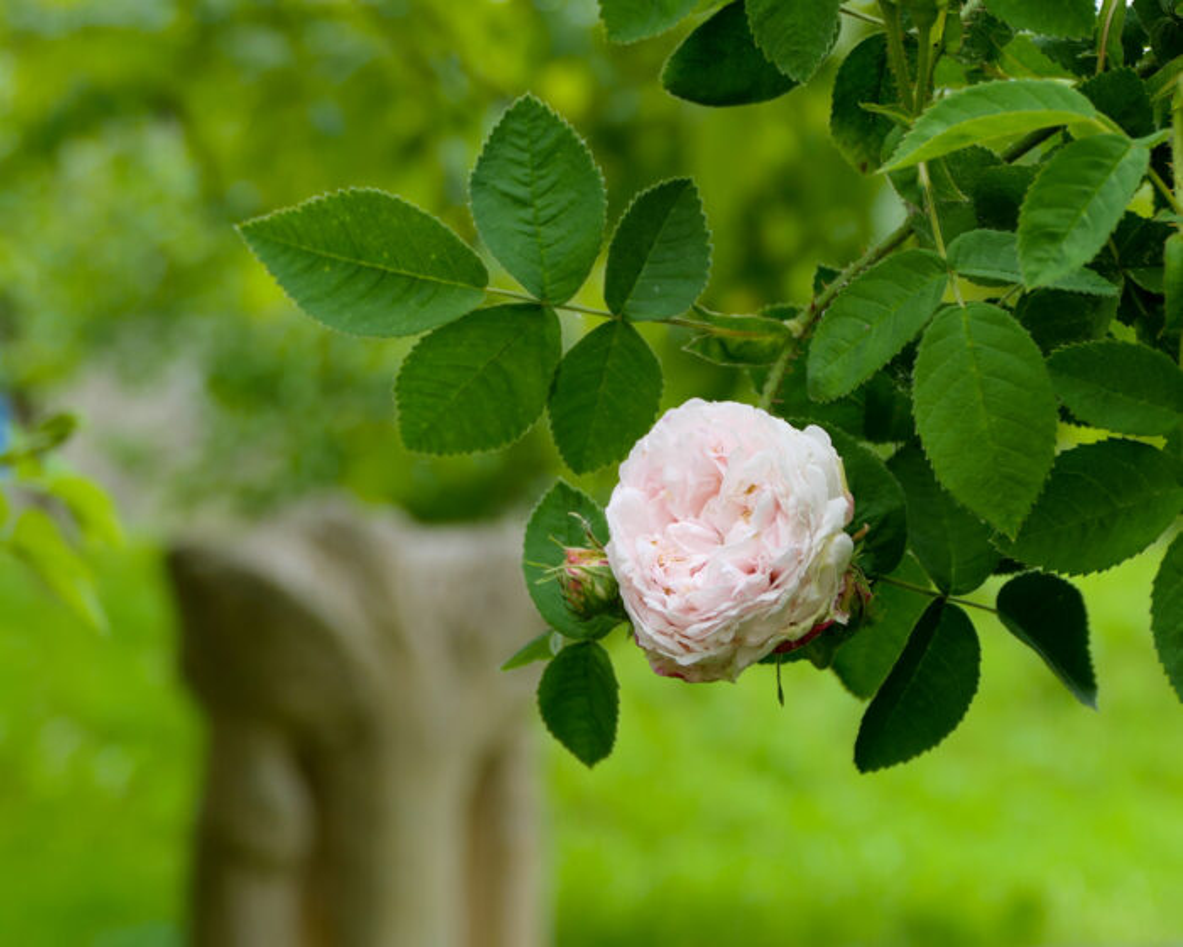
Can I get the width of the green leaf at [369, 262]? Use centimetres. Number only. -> 3.3
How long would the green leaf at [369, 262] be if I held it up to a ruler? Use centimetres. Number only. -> 5.8
